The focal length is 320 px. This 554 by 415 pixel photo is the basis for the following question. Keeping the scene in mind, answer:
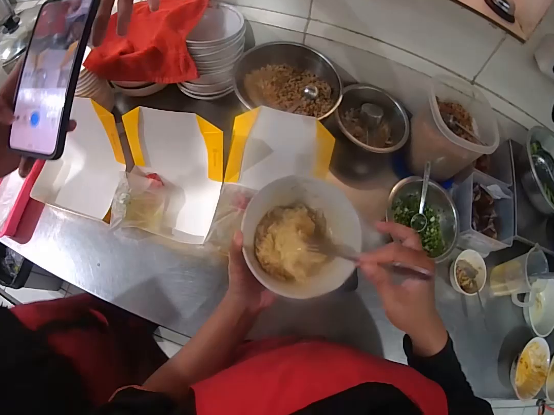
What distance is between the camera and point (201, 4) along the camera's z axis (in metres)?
0.541

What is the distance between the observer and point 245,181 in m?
0.565

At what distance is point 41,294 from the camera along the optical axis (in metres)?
1.184

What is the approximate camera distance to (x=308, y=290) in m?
0.369

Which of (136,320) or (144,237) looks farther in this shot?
(136,320)

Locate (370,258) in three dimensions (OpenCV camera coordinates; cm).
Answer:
(9.7, 5.2, 31.3)

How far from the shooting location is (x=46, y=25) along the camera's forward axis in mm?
208

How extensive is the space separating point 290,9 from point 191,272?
579mm

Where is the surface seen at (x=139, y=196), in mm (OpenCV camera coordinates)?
(-243, -19, 525)

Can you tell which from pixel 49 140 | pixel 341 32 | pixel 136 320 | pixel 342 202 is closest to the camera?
pixel 49 140

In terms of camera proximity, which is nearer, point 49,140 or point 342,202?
point 49,140

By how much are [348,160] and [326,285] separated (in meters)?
0.404

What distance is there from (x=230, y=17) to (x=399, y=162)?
469mm

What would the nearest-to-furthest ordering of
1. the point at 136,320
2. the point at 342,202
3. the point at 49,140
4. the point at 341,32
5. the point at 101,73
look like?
the point at 49,140 < the point at 342,202 < the point at 101,73 < the point at 341,32 < the point at 136,320

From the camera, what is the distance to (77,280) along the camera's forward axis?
1.707ft

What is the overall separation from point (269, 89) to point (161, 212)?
0.328 meters

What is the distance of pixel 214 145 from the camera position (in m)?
0.492

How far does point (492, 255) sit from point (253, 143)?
61.2 centimetres

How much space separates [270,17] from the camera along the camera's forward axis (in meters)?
0.594

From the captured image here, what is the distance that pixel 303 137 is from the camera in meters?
0.541

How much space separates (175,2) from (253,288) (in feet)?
2.086

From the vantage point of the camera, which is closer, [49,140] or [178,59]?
[49,140]

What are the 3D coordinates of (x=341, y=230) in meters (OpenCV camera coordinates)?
(0.084, 0.030, 0.404)
